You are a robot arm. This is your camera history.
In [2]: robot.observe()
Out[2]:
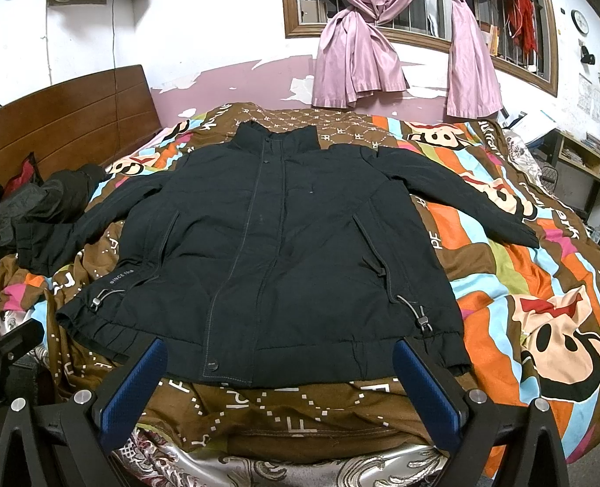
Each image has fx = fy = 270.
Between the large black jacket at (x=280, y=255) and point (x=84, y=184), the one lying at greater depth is point (x=84, y=184).
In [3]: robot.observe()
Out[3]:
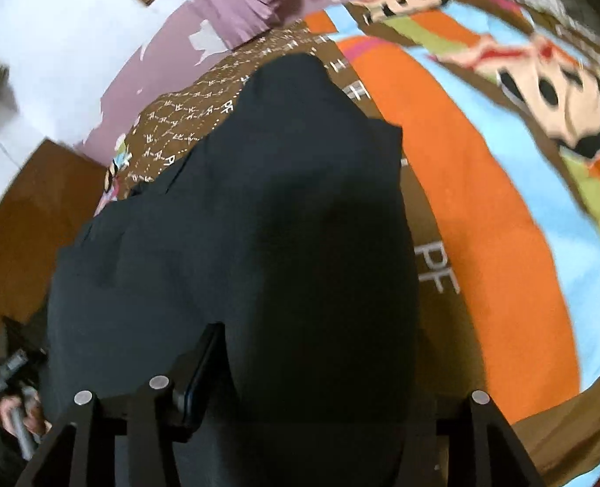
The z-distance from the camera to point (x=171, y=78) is 90 cm.
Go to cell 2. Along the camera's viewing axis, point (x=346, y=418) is 18 cm out.
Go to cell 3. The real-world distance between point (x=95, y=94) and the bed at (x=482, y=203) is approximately 145 cm.
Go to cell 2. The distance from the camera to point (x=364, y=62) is 110 cm.
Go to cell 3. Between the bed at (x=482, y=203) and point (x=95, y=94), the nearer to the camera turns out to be the bed at (x=482, y=203).
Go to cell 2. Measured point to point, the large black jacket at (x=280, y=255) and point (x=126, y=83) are 144 cm apart.
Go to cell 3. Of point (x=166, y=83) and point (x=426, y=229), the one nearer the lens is point (x=426, y=229).
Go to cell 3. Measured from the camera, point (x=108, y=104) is 91 cm away.
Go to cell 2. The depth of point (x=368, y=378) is 21 cm.
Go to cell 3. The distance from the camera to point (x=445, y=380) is 12 cm.
